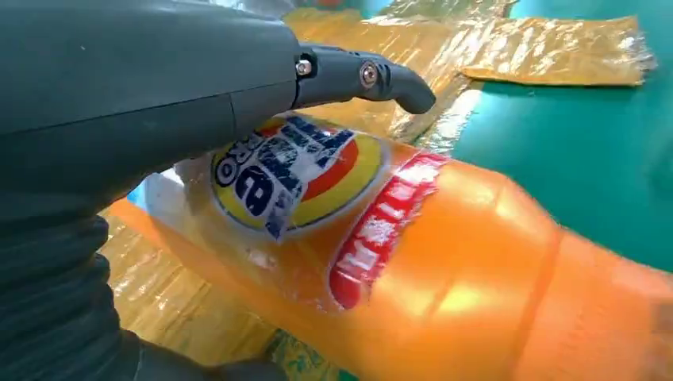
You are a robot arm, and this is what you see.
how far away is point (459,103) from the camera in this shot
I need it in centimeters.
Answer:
26.2 centimeters
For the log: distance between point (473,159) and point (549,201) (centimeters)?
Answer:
5.2 centimeters
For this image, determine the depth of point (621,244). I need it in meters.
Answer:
0.157 meters
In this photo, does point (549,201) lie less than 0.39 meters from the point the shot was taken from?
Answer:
yes
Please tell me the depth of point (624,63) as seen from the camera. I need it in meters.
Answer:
0.256 meters
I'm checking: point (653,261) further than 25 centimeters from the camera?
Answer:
no
